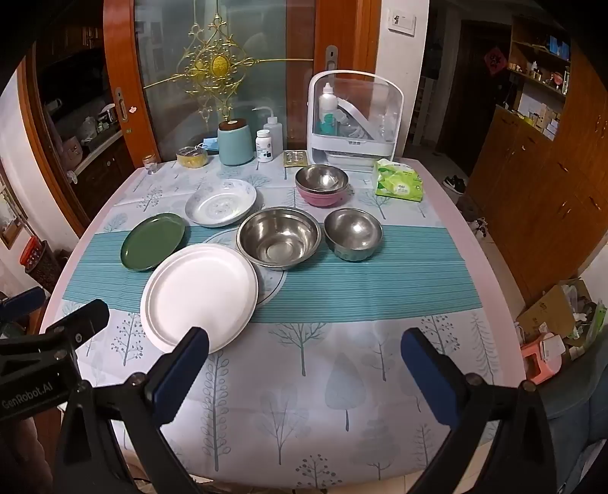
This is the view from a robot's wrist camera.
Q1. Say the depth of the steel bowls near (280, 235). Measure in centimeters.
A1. 46.4 centimeters

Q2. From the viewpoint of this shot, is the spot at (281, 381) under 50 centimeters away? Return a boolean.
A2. true

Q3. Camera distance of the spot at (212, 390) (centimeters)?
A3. 28.1 centimeters

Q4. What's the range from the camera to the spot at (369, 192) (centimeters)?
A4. 58.2 centimeters

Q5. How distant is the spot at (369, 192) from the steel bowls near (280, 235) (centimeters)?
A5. 28.4 centimeters

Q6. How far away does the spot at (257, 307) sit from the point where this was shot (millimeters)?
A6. 372 millimeters

